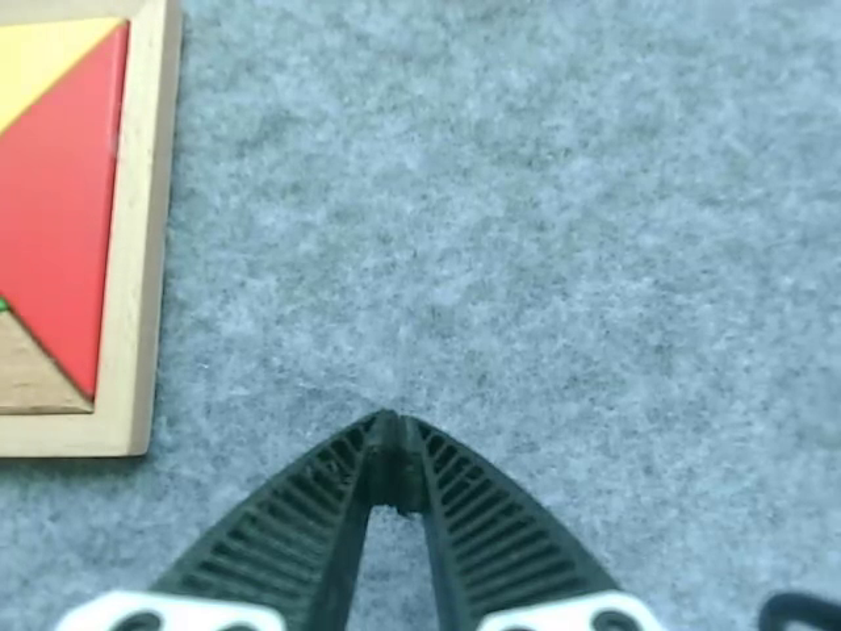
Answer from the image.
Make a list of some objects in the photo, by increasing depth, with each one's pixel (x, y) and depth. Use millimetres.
red triangle block: [58, 158], 148 mm
yellow triangle block: [33, 57], 154 mm

